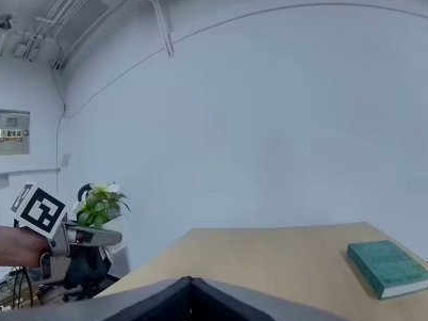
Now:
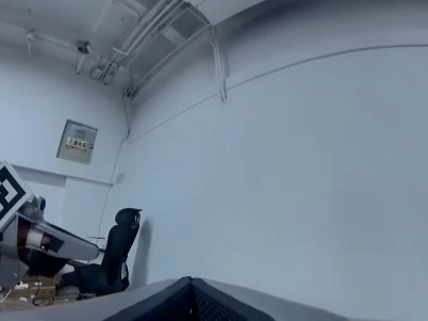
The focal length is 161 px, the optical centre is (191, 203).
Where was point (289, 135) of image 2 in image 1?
[242, 82]
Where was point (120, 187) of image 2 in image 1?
[68, 169]
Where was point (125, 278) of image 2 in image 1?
[105, 259]
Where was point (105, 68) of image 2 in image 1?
[30, 43]
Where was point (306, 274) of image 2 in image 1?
[278, 200]
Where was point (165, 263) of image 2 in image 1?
[142, 231]
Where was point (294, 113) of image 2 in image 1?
[245, 62]
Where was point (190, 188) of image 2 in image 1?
[150, 148]
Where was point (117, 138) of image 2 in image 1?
[53, 117]
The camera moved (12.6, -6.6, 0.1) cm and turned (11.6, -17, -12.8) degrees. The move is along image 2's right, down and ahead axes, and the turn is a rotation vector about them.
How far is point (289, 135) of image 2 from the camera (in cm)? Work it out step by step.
Match in image 1: (242, 82)
Lens distortion: too large to triangulate
Depth ~ 73.9 cm
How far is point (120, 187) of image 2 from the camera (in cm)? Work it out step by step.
Match in image 1: (68, 169)
Lens distortion: too large to triangulate
Depth ~ 205.8 cm
